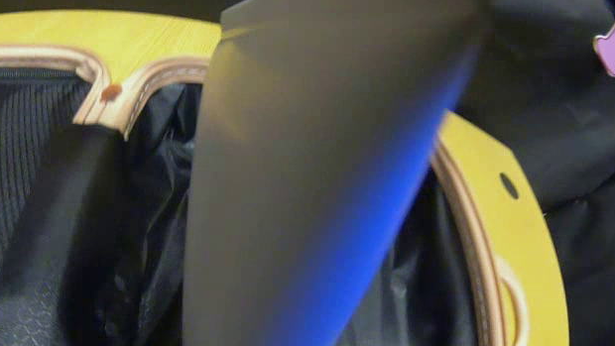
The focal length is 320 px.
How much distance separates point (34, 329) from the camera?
0.166 feet

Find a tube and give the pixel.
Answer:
(301,197)

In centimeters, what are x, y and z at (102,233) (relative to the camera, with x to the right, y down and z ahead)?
(-6.8, 2.1, 8.7)

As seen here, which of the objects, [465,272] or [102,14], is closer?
[465,272]

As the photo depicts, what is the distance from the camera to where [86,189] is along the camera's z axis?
83mm

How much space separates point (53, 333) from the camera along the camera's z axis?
0.178ft

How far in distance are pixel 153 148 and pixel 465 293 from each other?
22.0 centimetres

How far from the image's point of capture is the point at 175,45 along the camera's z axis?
0.286 meters

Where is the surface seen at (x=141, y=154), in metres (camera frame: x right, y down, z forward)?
(-0.083, -0.014, 0.145)

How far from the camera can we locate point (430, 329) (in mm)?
184

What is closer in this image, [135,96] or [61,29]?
[135,96]

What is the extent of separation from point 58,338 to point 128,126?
9.6 cm

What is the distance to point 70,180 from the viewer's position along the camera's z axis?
0.081m

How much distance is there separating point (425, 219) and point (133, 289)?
0.659ft

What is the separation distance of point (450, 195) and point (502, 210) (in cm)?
27.9

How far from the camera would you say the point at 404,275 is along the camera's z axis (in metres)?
0.220

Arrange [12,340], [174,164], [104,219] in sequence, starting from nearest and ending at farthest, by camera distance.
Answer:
[12,340] < [104,219] < [174,164]

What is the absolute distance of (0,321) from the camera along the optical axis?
0.045 metres

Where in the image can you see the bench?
[529, 288]
